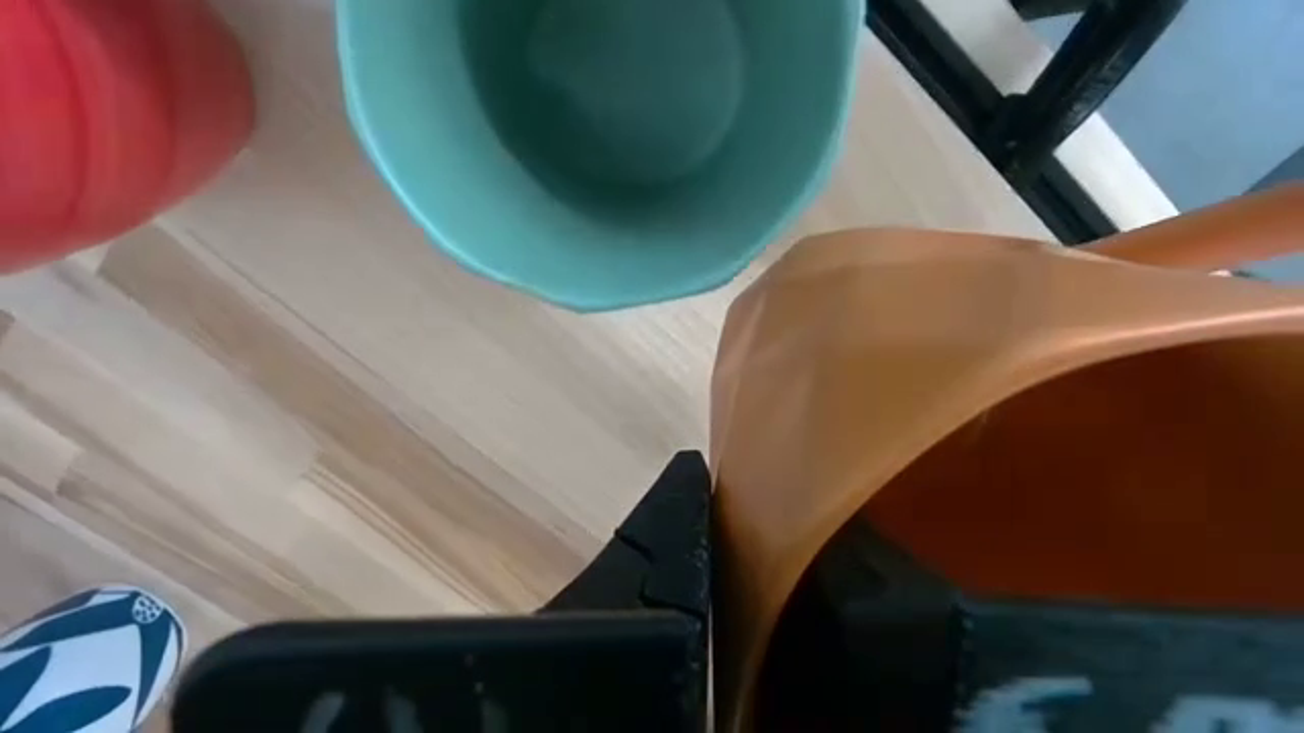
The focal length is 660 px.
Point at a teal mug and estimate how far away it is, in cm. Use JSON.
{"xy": [600, 135], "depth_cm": 20.0}
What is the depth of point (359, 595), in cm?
34.4
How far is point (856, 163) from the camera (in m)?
0.208
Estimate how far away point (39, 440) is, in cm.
31.5
